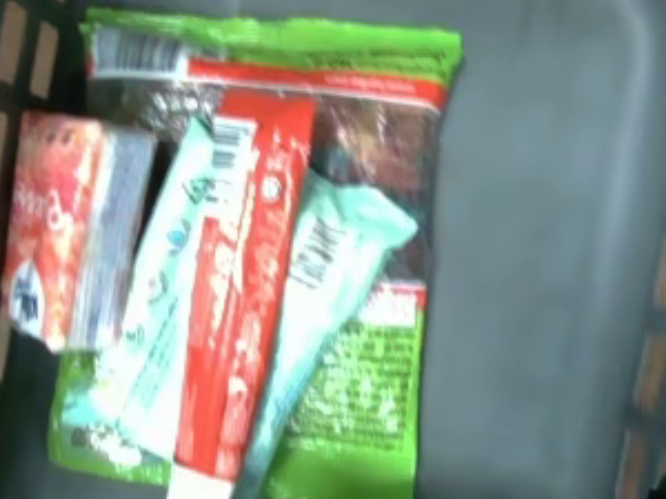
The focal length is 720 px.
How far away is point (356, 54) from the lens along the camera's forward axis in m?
0.263

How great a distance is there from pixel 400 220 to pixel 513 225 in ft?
0.185

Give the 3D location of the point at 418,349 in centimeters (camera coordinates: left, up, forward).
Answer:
(-3.1, -3.7, 26.7)

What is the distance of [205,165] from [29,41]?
0.259 feet

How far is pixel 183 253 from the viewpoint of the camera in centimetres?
24.0

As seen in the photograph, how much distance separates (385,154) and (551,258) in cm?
7.6

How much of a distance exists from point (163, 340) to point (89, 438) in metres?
0.067

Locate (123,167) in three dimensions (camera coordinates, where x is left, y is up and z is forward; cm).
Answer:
(6.8, 2.6, 22.9)

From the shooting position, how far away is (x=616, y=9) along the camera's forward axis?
0.273 m

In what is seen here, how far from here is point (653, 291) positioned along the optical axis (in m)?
0.263

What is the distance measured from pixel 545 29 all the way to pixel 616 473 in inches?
6.52

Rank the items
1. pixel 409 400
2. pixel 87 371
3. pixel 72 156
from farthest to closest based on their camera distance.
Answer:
pixel 409 400
pixel 87 371
pixel 72 156

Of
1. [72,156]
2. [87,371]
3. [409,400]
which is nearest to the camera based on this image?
[72,156]

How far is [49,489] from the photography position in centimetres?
28.3

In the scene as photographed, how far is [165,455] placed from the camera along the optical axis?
0.801 feet

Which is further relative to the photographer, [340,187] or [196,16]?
[196,16]

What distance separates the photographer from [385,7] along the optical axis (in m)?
0.276

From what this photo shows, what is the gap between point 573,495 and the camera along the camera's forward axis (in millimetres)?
275

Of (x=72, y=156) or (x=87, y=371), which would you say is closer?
(x=72, y=156)

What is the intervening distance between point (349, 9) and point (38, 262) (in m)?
0.148

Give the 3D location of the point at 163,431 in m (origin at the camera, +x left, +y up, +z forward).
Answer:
(0.058, -0.062, 0.242)

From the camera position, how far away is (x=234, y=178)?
0.230 m
